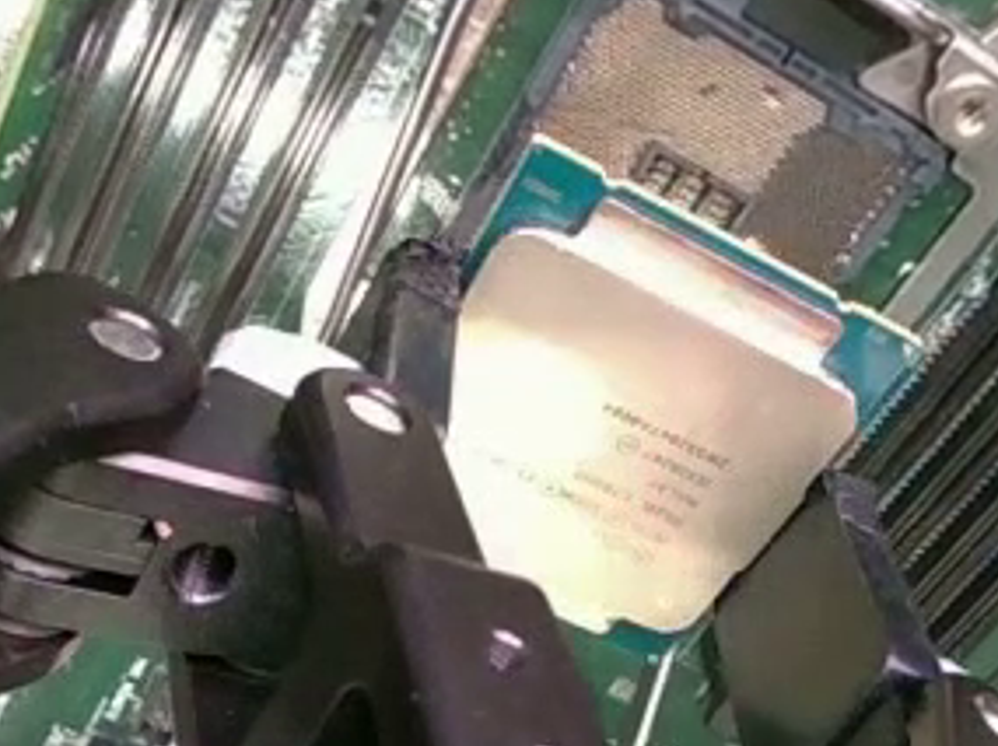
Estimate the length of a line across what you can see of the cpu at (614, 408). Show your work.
True span ≈ 4.3 cm
Opposite edges: (456, 325), (797, 504)
Apparent span = sqrt((797 - 456)^2 + (504 - 325)^2) = 385 px
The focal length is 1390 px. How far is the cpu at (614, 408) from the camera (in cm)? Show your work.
Distance = focal length * true span / apparent span = 1390 * 4.3 / 385 = 15.5 cm
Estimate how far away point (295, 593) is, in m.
0.108
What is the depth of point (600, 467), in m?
0.151
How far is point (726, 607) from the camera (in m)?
0.160
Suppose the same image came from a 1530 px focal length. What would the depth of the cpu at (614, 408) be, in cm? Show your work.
Distance = focal length * true span / apparent span = 1530 * 4.3 / 385 = 17.1 cm
